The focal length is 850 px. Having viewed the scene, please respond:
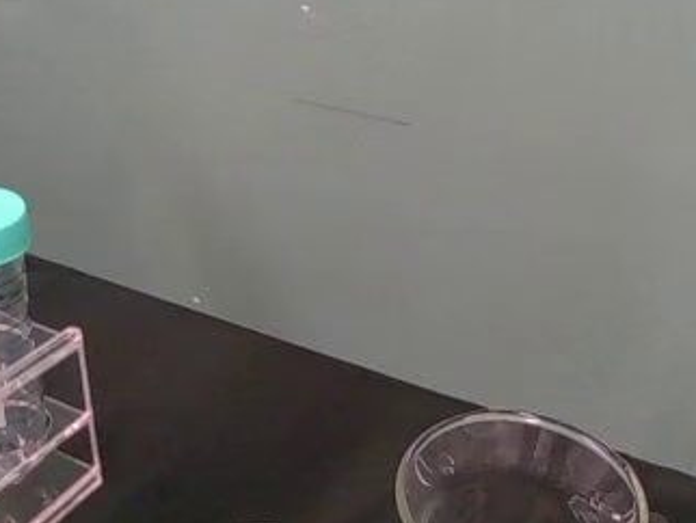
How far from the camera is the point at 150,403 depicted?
15.55 inches

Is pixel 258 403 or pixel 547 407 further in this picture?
pixel 547 407

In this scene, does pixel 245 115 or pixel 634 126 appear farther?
pixel 245 115

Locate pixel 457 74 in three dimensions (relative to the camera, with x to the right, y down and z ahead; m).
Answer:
(0.094, -0.160, 0.722)

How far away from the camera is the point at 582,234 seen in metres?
0.741

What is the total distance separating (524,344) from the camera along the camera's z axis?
831 mm

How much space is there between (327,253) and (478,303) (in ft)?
0.545

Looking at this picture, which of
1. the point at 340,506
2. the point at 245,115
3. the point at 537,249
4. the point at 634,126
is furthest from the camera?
the point at 245,115

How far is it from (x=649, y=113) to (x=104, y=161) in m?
0.589

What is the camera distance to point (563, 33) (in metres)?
0.663

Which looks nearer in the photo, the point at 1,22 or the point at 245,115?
the point at 245,115

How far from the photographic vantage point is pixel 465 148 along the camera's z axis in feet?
2.466

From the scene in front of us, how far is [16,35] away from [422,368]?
559 millimetres

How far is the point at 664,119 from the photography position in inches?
25.85

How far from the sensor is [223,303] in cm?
98.9

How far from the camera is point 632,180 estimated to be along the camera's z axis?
27.32 inches

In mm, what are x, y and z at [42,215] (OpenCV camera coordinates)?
(-366, -56, 1053)

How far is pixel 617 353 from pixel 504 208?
177mm

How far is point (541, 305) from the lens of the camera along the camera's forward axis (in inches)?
31.42

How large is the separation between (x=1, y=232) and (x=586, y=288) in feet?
1.939

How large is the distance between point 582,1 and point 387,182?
9.90 inches

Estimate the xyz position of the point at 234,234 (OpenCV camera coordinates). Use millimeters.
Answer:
(-120, -29, 929)

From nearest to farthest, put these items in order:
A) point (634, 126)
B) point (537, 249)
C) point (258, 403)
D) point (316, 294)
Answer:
1. point (258, 403)
2. point (634, 126)
3. point (537, 249)
4. point (316, 294)
